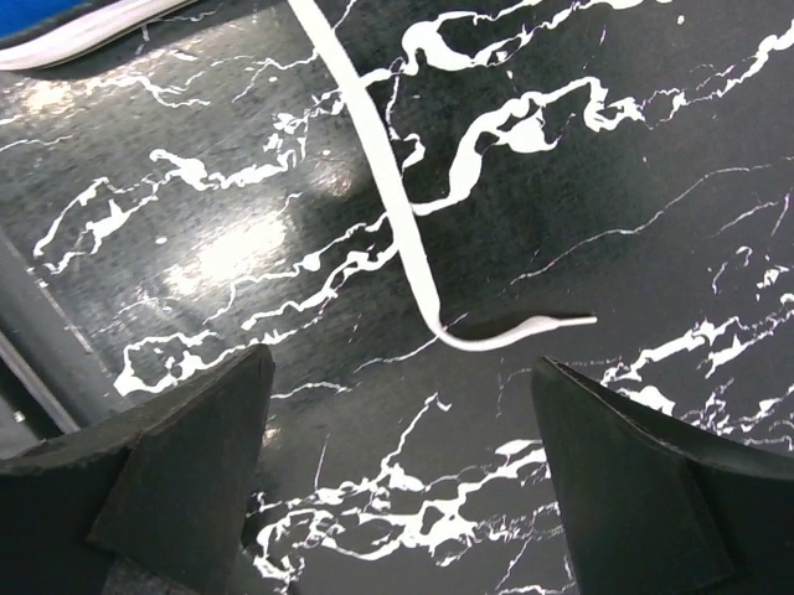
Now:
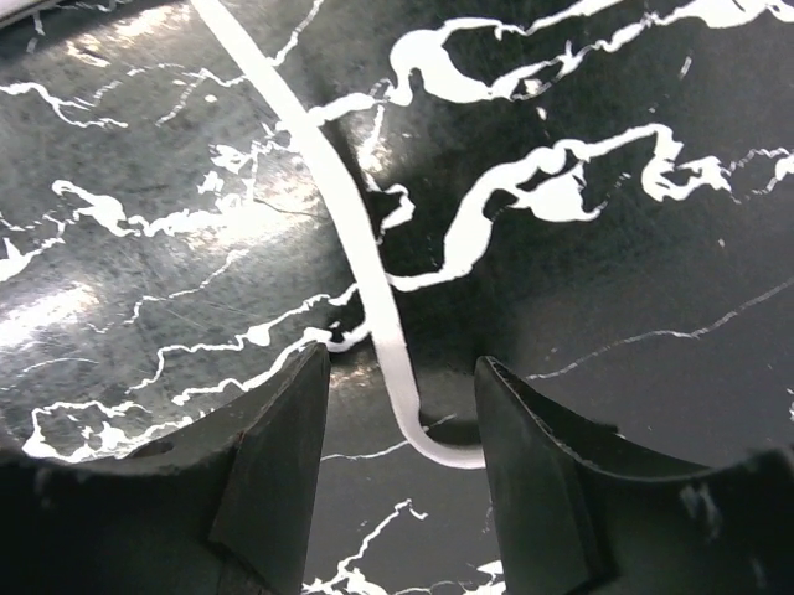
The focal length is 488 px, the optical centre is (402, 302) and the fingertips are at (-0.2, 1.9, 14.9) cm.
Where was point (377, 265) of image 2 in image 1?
[402, 194]
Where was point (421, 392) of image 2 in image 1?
[440, 295]
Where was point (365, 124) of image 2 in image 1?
[387, 90]
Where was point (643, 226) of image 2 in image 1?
[589, 151]
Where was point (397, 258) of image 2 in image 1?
[415, 190]
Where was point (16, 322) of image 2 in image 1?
[116, 270]
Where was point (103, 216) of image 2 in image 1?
[189, 175]
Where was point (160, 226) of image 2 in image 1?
[234, 179]
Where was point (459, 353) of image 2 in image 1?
[466, 261]
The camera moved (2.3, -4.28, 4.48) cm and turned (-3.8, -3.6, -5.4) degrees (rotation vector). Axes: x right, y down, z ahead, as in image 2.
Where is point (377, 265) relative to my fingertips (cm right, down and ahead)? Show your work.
Match in image 1: (402, 194)
Lens distortion: small
Without the rotation = (402, 194) rotated by (3.8, 3.6, 5.4) degrees = (445, 161)
Disparity in y = 161 − 265 = -104 px
Pixels from centre = 161 − 302 = -141 px
Depth = (focal length × move down − pixels from centre × move ahead) ÷ disparity = (488 × (-4.28) − (-141) × 4.48) ÷ (-104) = (-2088.64 − (-631.68)) ÷ (-104) = -1456.96 ÷ (-104) = 14.0 cm
Right of the camera = (x − centre x) × depth ÷ focal length = (377 − 402) × 14.0 ÷ 488 = -0.7 cm
Down from the camera = (y − centre y) × depth ÷ focal length = (265 − 302) × 14.0 ÷ 488 = -1.1 cm
From the fingertips = (right, down, depth) − fingertips = (-0.7, -1.1, 14.0) − (-0.2, 1.9, 14.9) = (-0.5, -3.0, -0.9) cm
Would the fingertips close on that exact spot? no
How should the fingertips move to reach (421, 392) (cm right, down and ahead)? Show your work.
Match in image 1: (440, 295)
Lens distortion: small
Without the rotation = (440, 295) rotated by (3.8, 3.6, 5.4) degrees = (473, 268)
Disparity in y = 268 − 392 = -124 px
Pixels from centre = 268 − 302 = -34 px
Depth = (focal length × move down − pixels from centre × move ahead) ÷ disparity = (488 × (-4.28) − (-34) × 4.48) ÷ (-124) = (-2088.64 − (-152.32)) ÷ (-124) = -1936.32 ÷ (-124) = 15.6 cm
Right of the camera = (x − centre x) × depth ÷ focal length = (421 − 402) × 15.6 ÷ 488 = 0.6 cm
Down from the camera = (y − centre y) × depth ÷ focal length = (392 − 302) × 15.6 ÷ 488 = 2.9 cm
From the fingertips = (right, down, depth) − fingertips = (0.6, 2.9, 15.6) − (-0.2, 1.9, 14.9) = (0.8, 1.0, 0.7) cm
Would the fingertips close on that exact spot? maybe
